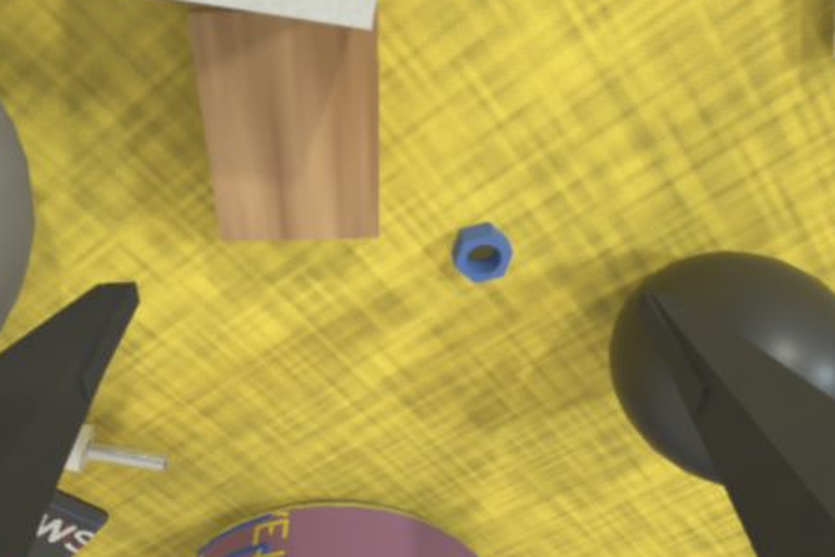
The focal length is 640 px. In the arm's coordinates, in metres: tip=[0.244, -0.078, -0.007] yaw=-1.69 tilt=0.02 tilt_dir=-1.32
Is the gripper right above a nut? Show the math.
Nut: pixel (482, 264)
Going straight down, the gripper lands at: (381, 214)
Gap right in the image ≈ 0.019 m
Gap up in the image ≈ -0.010 m
Image right, in the arm's axes = (cos(yaw), sin(yaw)) = (cos(-1.69), sin(-1.69)) = (-0.119, -0.993)
Image up, in the arm's axes = (-sin(yaw), cos(yaw)) = (0.993, -0.119)
Move = gap right · image right + gap up · image up = 0.019 · (-0.119, -0.993) + (-0.010) · (0.993, -0.119) = (-0.012, -0.018) m
Target = tip + move = (0.244, -0.078) + (-0.012, -0.018) = (0.232, -0.096) m
Distance to move = √((-0.012)² + (-0.018)²) = 0.022 m
Lined up (within 0.02 m)? 0.022 ≥ 0.02, so no
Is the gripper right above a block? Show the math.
Block: pixel (288, 124)
Going straight down, the gripper lands at: (381, 214)
Gap right in the image ≈ -0.015 m
Gap up in the image ≈ 0.022 m
Image right, in the arm's axes = (cos(yaw), sin(yaw)) = (cos(-1.69), sin(-1.69)) = (-0.119, -0.993)
Image up, in the arm's axes = (-sin(yaw), cos(yaw)) = (0.993, -0.119)
Move = gap right · image right + gap up · image up = -0.015 · (-0.119, -0.993) + 0.022 · (0.993, -0.119) = (0.024, 0.012) m
Target = tip + move = (0.244, -0.078) + (0.024, 0.012) = (0.268, -0.066) m
Distance to move = √(0.024² + 0.012²) = 0.027 m
Lined up (within 0.02 m)? 0.027 ≥ 0.02, so no
